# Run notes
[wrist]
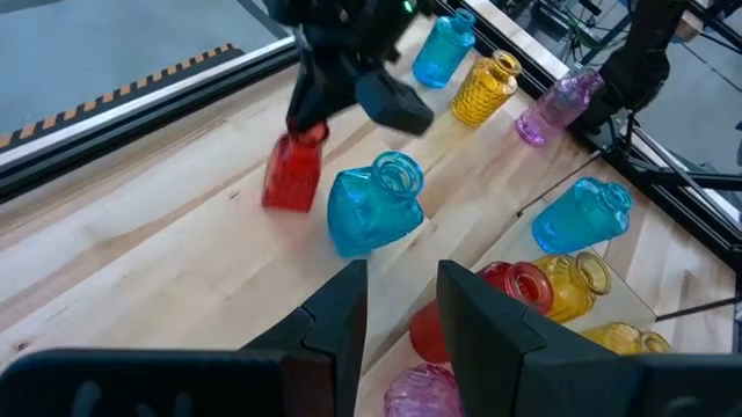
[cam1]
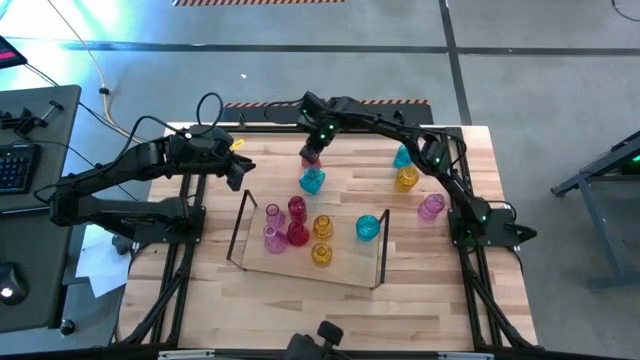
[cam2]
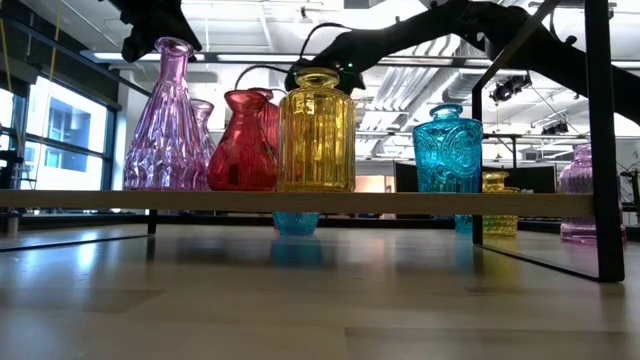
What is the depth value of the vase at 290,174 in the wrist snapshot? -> 354 mm
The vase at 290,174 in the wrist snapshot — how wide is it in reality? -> 51 mm
